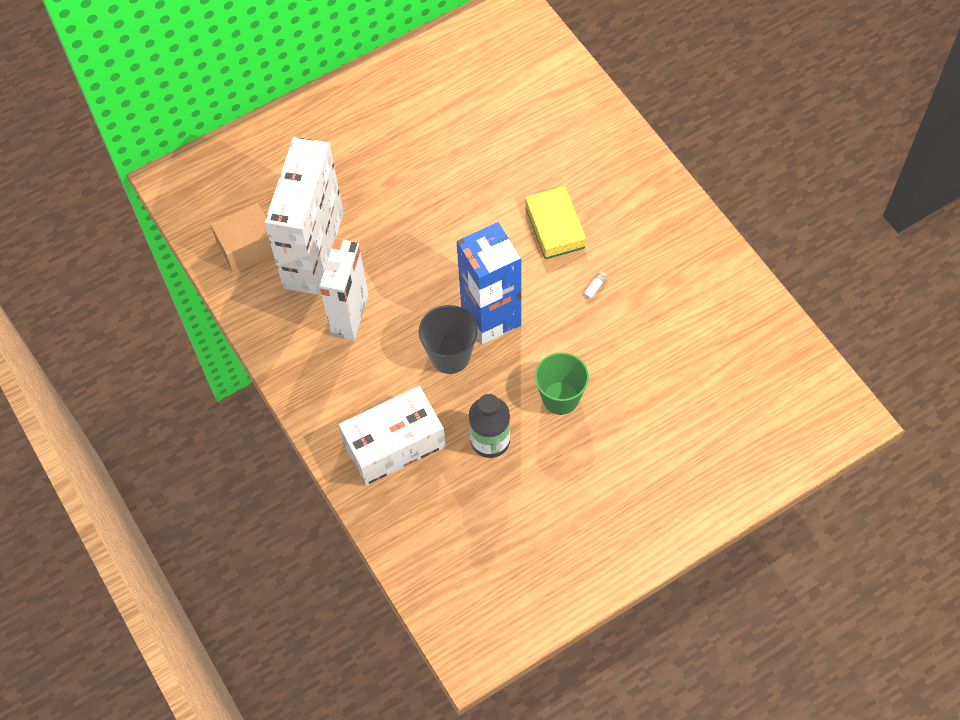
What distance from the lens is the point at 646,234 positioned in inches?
92.96

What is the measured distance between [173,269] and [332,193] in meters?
0.559

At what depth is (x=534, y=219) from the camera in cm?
234.2

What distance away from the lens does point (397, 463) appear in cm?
216.6

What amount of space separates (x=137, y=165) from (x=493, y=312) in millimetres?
678

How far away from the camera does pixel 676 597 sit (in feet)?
9.829

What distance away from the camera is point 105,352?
3.281 m

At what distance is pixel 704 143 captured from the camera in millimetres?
3493

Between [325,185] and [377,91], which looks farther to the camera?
[377,91]

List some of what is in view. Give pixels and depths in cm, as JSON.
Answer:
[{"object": "box", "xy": [304, 215], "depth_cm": 215.9}, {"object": "bottle", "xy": [489, 426], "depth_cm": 210.7}]

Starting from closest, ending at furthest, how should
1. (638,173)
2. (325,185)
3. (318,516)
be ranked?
(325,185) → (638,173) → (318,516)

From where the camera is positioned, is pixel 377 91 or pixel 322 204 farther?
pixel 377 91

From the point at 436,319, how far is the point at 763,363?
504mm

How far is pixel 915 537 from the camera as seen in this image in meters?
3.041

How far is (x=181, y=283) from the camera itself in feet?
9.121

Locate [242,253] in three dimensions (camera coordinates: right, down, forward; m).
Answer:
(-0.374, -0.168, 2.319)

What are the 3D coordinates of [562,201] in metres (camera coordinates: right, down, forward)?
(0.132, -0.253, 2.354)

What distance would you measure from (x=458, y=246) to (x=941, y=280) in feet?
5.233
